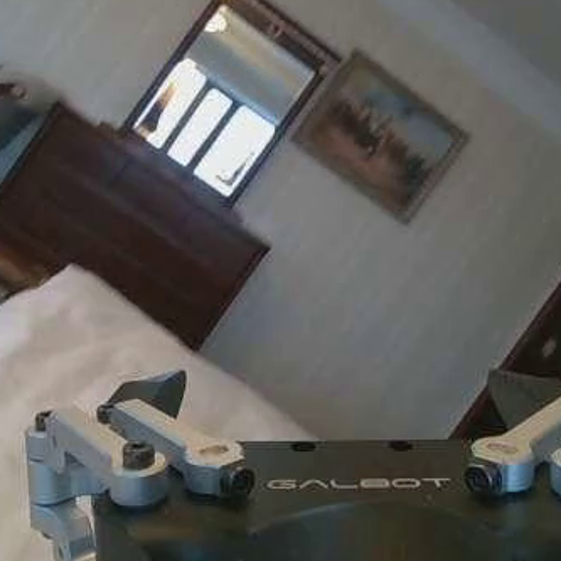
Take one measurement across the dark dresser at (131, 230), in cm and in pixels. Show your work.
Real size ≈ 113.2 cm
Edge pixels: (22, 157), (232, 298)
Apparent size = √((232 − 22)² + (298 − 157)²) = 253 px
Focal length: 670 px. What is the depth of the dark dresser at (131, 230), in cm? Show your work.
Depth = focal length × real size ÷ apparent size = 670 × 113.2 ÷ 253 = 299.8 cm
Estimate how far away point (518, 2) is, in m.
3.13
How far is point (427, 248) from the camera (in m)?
3.74
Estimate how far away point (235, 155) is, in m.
3.51
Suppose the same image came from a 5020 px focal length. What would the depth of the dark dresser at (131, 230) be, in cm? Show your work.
Depth = focal length × real size ÷ apparent size = 5020 × 113.2 ÷ 253 = 2246.1 cm
